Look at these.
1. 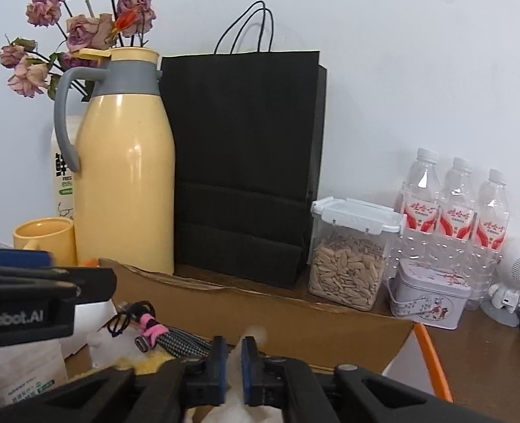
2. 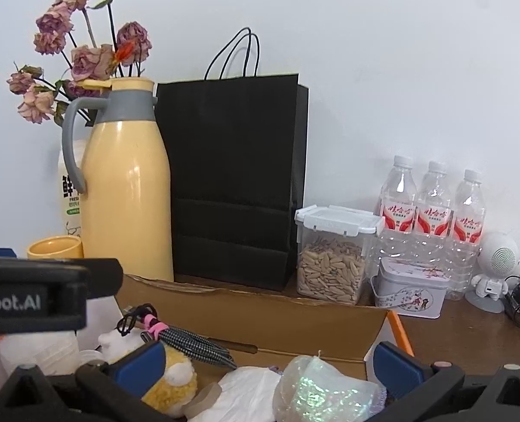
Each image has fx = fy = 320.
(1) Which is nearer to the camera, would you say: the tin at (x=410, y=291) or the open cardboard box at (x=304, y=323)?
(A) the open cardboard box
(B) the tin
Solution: A
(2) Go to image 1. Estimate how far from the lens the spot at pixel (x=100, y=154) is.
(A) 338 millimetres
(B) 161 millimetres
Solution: A
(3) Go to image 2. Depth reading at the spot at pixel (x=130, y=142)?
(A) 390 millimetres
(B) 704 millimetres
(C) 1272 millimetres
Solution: A
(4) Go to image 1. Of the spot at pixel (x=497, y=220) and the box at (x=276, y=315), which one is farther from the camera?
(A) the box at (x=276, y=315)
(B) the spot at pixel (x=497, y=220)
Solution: B
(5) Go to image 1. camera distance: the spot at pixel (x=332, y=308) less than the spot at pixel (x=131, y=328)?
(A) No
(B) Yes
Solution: A
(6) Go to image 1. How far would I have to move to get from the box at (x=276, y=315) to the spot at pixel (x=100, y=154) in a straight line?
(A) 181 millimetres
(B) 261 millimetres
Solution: B
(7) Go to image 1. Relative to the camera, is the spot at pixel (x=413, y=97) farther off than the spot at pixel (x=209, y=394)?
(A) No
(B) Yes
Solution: B
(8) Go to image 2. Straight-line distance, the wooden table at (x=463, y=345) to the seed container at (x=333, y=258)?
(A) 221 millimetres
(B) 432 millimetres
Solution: A
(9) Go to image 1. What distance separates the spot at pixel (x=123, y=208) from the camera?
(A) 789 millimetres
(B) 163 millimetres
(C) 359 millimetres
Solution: C
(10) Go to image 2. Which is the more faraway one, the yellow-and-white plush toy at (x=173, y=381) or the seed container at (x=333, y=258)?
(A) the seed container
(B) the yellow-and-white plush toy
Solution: A
